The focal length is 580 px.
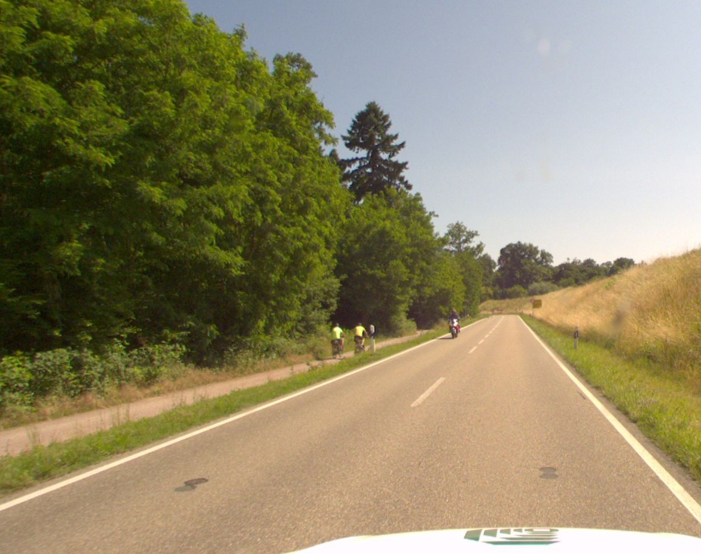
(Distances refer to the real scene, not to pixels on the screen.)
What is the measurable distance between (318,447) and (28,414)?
366 inches

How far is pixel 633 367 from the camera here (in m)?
12.7

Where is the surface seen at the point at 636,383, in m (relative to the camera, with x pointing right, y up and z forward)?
(4.98, -1.83, 9.20)

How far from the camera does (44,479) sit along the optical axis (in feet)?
21.2

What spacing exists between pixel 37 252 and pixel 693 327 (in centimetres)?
1595

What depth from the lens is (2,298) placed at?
14.8 meters

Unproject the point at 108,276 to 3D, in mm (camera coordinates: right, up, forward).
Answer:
(-5833, -52, 17095)

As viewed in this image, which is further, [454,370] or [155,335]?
[155,335]

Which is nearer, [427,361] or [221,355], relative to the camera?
[427,361]

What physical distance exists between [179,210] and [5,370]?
16.3 feet

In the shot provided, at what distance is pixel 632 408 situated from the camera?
7.47 meters

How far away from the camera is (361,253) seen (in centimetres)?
4672

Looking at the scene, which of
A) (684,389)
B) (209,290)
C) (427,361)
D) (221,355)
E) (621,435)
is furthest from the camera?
(209,290)

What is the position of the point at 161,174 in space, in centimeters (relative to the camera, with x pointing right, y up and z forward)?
(-424, 238, 1586)

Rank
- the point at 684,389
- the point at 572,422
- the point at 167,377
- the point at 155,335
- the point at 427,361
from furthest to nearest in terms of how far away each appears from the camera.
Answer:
the point at 155,335 > the point at 167,377 > the point at 427,361 > the point at 684,389 > the point at 572,422

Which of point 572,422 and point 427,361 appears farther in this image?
point 427,361

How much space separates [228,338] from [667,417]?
1827cm

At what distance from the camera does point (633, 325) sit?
672 inches

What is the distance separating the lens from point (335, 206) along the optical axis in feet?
80.2

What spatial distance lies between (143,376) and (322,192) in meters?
9.15

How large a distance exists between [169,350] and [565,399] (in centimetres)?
1355

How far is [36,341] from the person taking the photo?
16.6 meters

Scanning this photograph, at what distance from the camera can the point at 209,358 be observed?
22036mm
